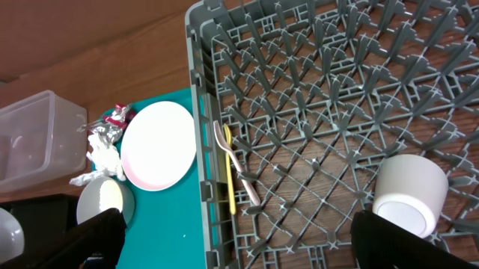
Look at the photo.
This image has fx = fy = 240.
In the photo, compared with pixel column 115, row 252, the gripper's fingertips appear higher.
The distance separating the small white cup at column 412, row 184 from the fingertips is 25.5 cm.
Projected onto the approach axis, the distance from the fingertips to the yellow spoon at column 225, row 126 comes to 33.6 cm.
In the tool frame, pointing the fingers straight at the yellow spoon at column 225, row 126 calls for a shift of 2.4 cm left and 10.2 cm down.
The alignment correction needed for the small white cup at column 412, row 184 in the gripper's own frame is 19.0 cm right and 8.9 cm down.
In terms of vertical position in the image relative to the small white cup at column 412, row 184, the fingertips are further down.
